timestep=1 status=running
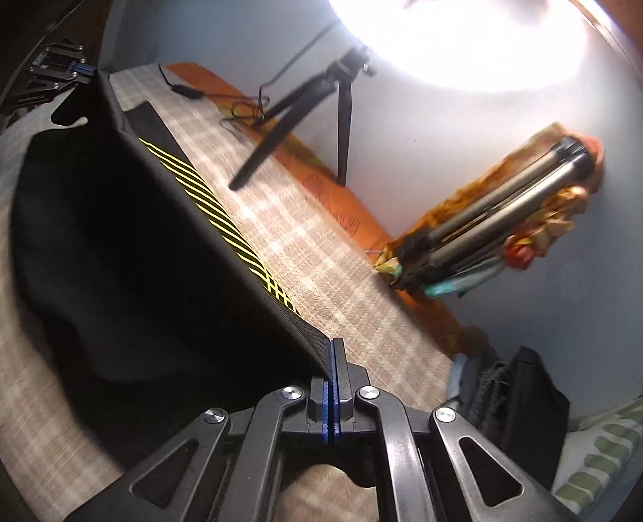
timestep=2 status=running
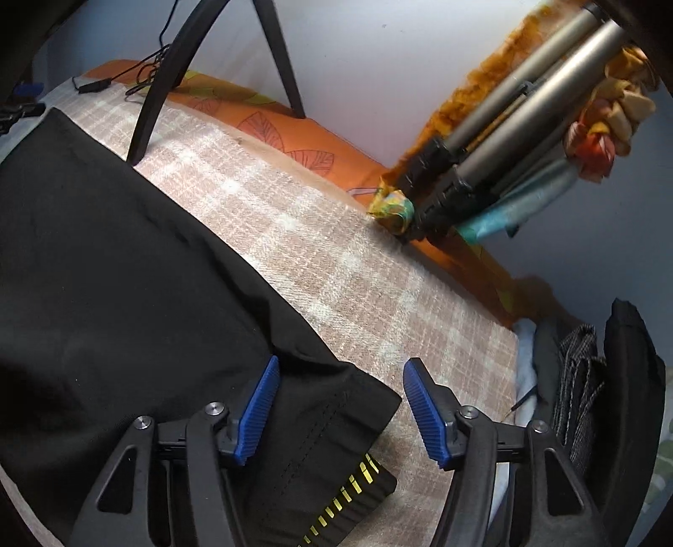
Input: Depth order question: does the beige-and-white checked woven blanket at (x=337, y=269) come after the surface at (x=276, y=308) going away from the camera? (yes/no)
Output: Yes
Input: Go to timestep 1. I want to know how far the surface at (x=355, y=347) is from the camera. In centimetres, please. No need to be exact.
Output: Approximately 24 cm.
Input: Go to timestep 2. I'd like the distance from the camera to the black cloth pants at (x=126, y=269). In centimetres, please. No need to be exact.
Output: I'd say 10 cm.
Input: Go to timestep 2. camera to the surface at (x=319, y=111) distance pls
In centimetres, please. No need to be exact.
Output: Around 21 cm.
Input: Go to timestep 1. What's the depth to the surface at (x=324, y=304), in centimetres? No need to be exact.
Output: That's 24 cm.
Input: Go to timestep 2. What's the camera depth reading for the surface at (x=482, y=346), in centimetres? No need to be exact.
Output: 18 cm from the camera.
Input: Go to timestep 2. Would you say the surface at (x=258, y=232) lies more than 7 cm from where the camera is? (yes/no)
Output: Yes
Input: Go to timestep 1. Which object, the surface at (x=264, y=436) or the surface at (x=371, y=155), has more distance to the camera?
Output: It would be the surface at (x=371, y=155).
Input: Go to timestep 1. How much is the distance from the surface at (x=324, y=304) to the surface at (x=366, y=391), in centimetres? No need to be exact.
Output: 16 cm or so.
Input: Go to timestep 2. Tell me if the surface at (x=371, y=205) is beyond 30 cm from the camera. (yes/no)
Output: No
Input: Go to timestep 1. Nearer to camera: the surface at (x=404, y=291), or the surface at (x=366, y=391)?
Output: Looks like the surface at (x=366, y=391).
